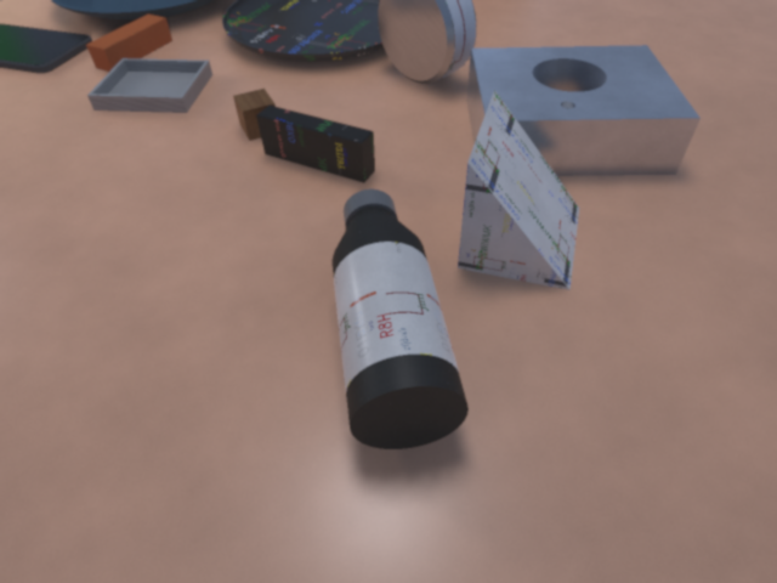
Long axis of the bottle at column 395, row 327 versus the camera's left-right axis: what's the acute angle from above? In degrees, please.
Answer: 82
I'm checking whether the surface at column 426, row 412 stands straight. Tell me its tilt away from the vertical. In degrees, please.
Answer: 0
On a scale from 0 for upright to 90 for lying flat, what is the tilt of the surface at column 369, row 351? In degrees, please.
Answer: 58
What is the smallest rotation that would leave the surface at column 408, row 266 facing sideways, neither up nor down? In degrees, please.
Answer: 64
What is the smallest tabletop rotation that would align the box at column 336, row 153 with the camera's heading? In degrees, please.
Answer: 62
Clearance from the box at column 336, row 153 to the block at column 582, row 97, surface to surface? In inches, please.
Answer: 2.8
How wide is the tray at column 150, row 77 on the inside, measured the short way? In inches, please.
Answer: 2.4
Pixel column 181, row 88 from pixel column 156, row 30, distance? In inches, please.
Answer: 4.0
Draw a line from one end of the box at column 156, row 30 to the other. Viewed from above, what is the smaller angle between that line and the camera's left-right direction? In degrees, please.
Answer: 62
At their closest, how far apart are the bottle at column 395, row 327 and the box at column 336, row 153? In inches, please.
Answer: 2.3
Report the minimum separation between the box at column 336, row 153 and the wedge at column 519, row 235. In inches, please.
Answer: 3.0
